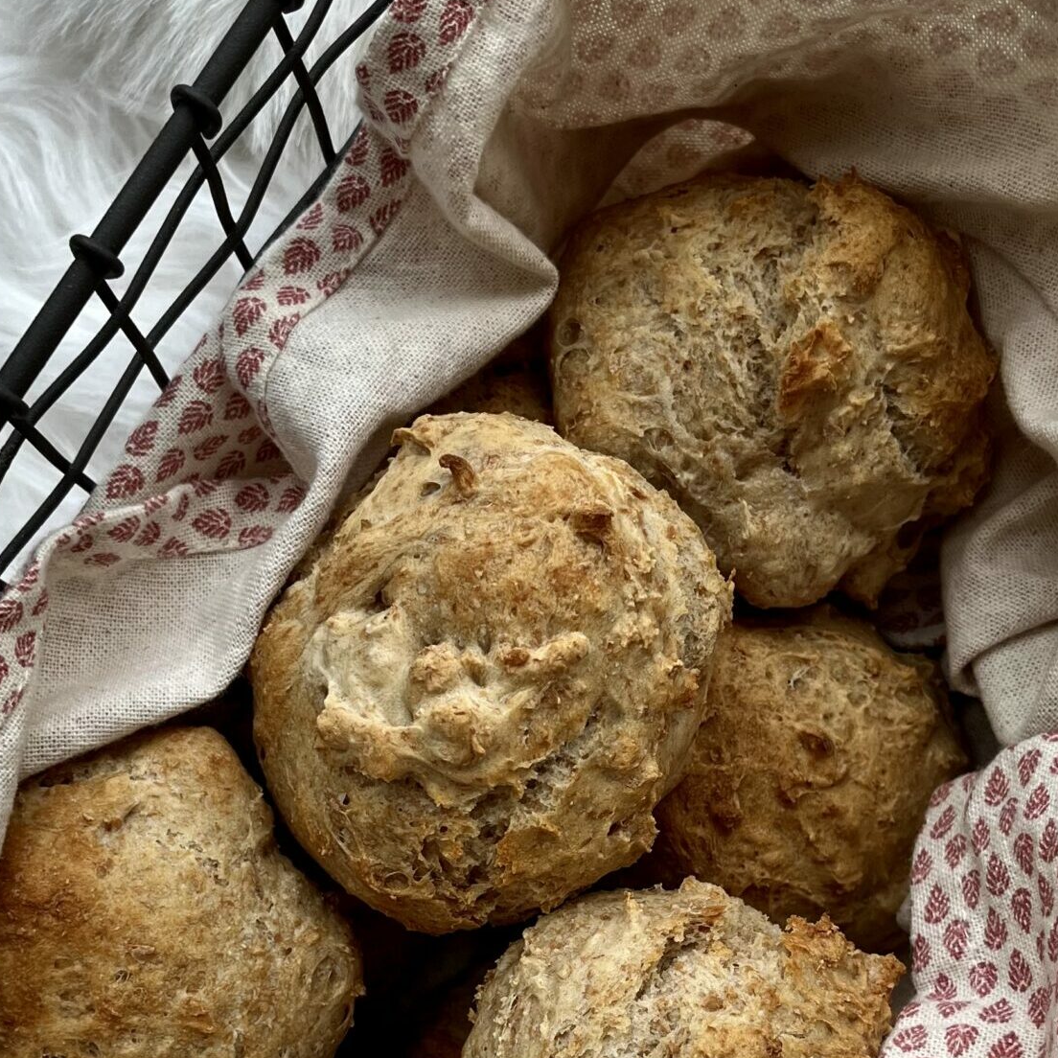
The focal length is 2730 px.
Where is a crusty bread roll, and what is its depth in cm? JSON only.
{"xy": [484, 675], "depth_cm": 45.3}
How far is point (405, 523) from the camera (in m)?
0.467
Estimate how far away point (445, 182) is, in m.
0.485
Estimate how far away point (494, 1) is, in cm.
47.6
